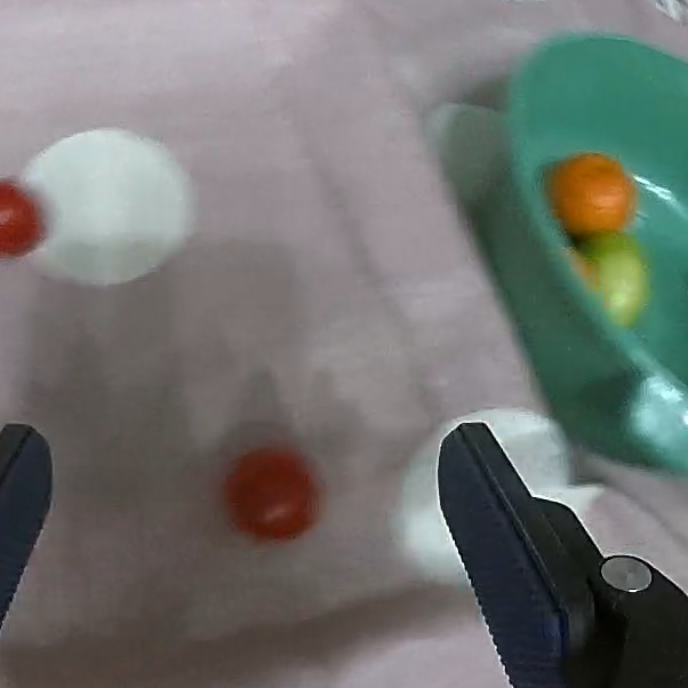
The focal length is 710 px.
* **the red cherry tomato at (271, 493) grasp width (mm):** 28
